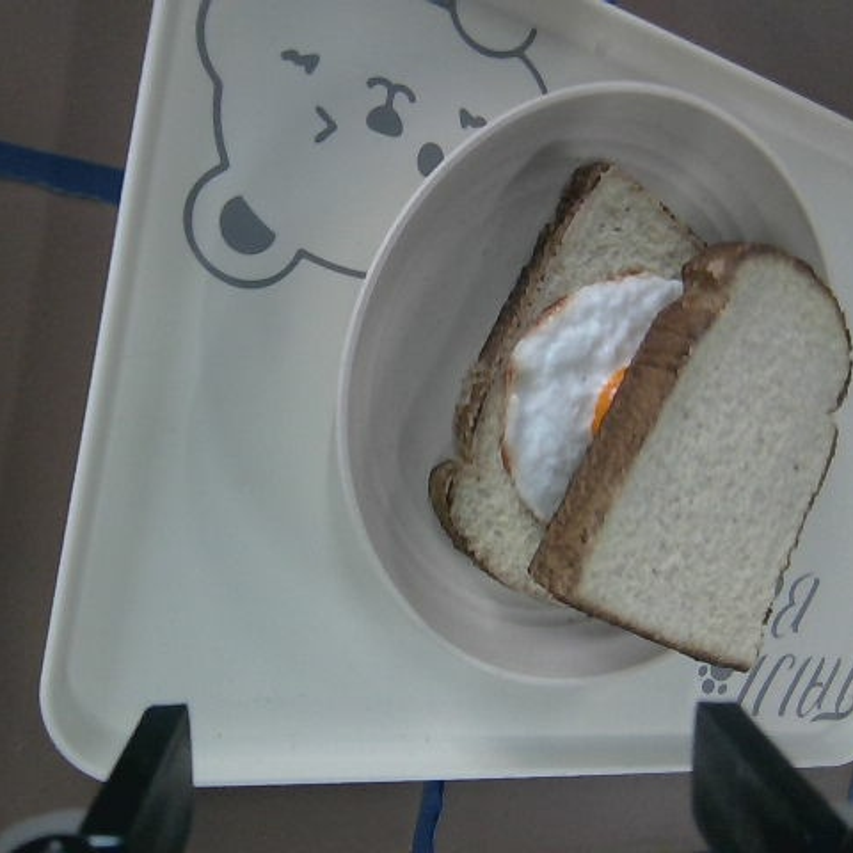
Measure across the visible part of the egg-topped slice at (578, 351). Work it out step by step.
True size ≈ 6.8 cm
Endpoints: (510, 469), (622, 278)
Size in pixels = √((622 − 510)² + (469 − 278)²) = 221 px
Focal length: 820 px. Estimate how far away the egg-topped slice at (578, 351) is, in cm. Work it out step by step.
Distance from the camera = focal length × true size ÷ size in pixels = 820 × 6.8 ÷ 221 = 25.2 cm
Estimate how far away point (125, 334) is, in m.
0.229
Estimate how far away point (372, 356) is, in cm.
25.9
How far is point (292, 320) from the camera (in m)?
0.248
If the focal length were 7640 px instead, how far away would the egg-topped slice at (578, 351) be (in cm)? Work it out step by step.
Distance from the camera = focal length × true size ÷ size in pixels = 7640 × 6.8 ÷ 221 = 235.1 cm
